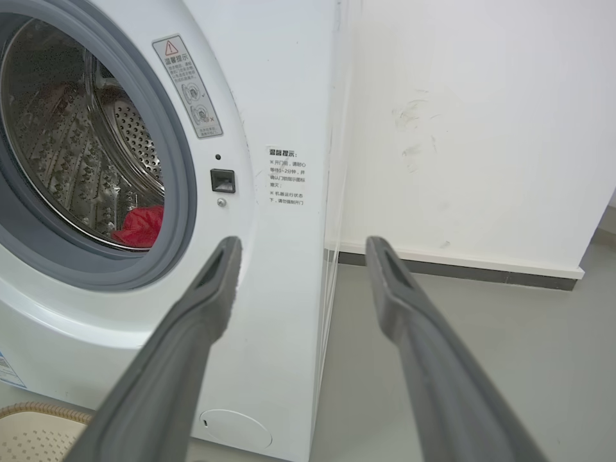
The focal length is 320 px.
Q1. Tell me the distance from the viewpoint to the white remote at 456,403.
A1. not in view

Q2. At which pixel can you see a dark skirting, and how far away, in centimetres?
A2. 469,271, 93.6 centimeters

